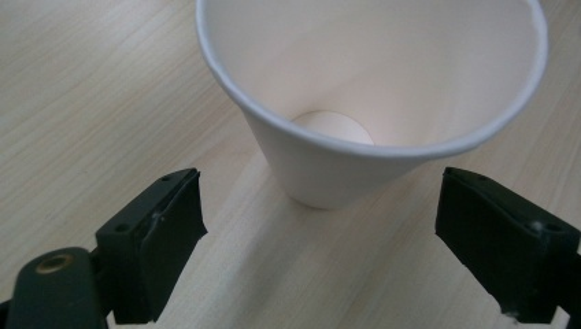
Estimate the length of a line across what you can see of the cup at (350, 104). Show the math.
Real size ≈ 6.6 cm
Edges: (237, 104), (524, 104)
Size in pixels = 524 − 237 = 287 px
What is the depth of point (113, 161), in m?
0.18
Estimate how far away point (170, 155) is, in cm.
17.9
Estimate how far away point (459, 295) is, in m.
0.15
